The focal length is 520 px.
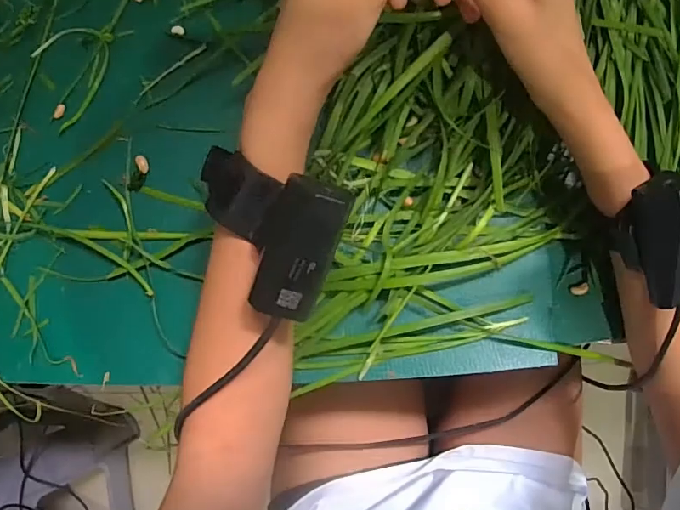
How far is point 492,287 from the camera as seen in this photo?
0.336 m

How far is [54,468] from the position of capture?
0.789 m

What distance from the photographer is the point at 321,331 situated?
334 millimetres

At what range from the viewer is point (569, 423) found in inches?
17.90

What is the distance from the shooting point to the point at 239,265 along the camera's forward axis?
0.276 meters

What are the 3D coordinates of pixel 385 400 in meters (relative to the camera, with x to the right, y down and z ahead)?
(0.046, 0.142, 0.499)

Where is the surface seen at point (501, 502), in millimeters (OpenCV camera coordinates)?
(144, 215, 405)

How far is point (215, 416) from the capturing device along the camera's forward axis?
0.280 m

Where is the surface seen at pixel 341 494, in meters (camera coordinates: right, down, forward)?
(0.003, 0.216, 0.436)

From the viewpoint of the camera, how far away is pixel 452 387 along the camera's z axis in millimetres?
537

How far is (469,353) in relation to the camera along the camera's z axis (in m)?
0.332

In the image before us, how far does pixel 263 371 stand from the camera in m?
0.291
